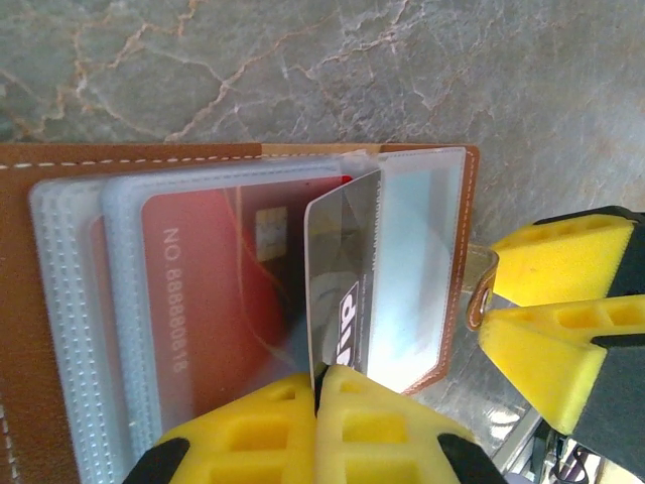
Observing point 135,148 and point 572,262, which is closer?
point 135,148

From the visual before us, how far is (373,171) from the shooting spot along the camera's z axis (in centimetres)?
11.1

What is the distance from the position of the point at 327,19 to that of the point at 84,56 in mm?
59

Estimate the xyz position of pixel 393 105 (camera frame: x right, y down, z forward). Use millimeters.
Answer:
(24, -43, 125)

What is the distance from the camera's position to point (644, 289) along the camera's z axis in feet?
0.545

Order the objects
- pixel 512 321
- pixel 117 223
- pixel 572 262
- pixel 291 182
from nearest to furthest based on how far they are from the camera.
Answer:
pixel 117 223 → pixel 291 182 → pixel 512 321 → pixel 572 262

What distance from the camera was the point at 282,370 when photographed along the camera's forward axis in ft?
0.317

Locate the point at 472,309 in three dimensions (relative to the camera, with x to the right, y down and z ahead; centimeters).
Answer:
(5.8, 2.5, 14.8)

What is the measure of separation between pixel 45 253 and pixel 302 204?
0.049 meters

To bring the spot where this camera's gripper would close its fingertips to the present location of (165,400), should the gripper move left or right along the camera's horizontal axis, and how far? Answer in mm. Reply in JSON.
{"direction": "left", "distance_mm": 30}

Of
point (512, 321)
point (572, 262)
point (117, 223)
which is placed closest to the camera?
point (117, 223)

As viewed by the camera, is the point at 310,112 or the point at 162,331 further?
the point at 310,112

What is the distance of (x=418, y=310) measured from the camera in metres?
0.148

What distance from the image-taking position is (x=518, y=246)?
6.87 inches

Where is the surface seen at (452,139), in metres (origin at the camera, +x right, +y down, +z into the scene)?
(0.052, -0.040, 0.152)

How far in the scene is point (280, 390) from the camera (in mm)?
79

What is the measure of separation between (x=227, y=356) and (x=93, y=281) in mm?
31

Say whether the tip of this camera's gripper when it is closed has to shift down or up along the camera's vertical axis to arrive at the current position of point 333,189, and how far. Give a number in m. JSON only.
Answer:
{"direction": "up", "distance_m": 0.047}

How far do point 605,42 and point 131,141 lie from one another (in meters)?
0.297

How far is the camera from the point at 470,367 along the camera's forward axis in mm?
217

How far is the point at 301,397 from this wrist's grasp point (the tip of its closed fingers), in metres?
0.019

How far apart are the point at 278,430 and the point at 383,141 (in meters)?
0.089

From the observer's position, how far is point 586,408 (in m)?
0.117

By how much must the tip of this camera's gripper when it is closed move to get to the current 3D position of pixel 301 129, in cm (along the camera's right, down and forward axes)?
(-0.5, -6.4, 0.9)

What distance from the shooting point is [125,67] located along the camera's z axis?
2.83 inches

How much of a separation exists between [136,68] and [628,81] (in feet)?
1.217

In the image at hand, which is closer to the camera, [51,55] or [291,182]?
[51,55]
